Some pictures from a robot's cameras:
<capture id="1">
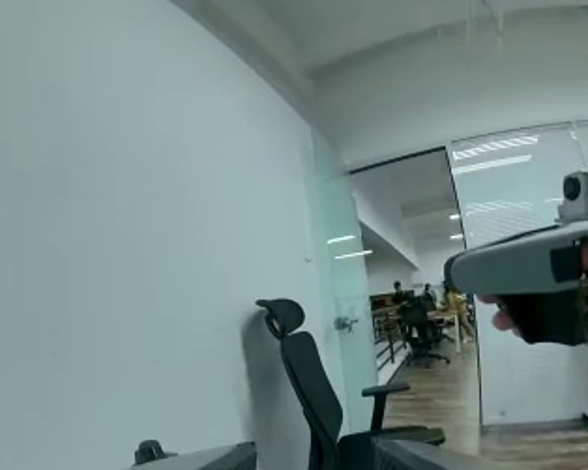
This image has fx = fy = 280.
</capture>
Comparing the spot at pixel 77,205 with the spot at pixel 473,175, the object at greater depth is the spot at pixel 473,175.
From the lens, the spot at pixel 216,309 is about 40.4 in away.
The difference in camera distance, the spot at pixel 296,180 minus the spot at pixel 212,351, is 39.2 in.
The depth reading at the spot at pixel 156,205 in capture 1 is 36.9 in.
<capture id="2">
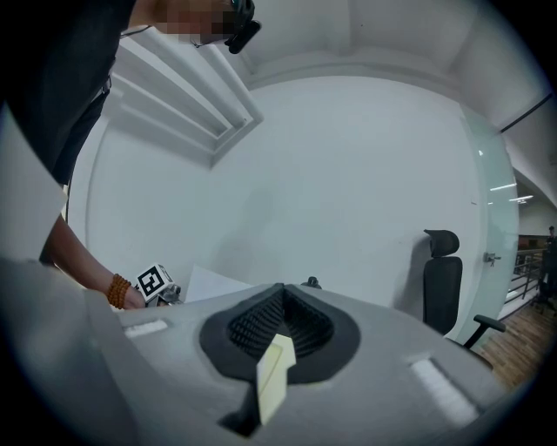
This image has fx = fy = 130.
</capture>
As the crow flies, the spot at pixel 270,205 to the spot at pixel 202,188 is 28.6 in.
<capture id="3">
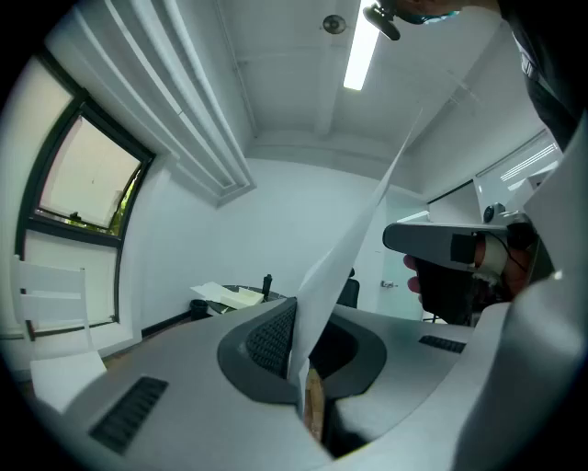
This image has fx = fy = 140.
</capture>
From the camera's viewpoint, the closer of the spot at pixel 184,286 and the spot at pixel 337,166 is the spot at pixel 184,286.
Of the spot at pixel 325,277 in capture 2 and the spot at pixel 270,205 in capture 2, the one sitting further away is the spot at pixel 270,205 in capture 2.
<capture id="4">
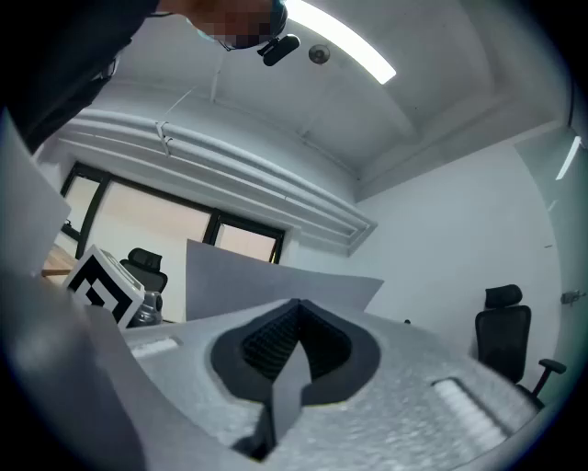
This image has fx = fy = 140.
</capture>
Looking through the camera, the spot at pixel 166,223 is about 50.8 in away.
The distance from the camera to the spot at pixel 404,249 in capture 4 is 54.9 in.
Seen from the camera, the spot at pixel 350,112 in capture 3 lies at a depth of 68.6 in.
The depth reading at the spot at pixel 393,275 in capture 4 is 56.2 in.
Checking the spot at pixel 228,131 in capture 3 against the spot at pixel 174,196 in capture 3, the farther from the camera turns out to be the spot at pixel 174,196 in capture 3.
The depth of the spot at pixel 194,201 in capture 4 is 57.6 in.
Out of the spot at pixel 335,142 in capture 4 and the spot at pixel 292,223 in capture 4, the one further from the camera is the spot at pixel 335,142 in capture 4.
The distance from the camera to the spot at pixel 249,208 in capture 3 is 75.7 in.
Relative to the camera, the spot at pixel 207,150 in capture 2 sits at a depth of 44.4 in.
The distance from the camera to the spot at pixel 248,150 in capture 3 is 85.7 in.
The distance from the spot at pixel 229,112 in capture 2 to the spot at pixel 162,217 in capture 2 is 40.2 in.
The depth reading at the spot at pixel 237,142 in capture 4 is 60.2 in.
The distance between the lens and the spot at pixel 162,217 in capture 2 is 31.4 in.
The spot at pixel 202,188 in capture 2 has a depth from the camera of 45.0 in.
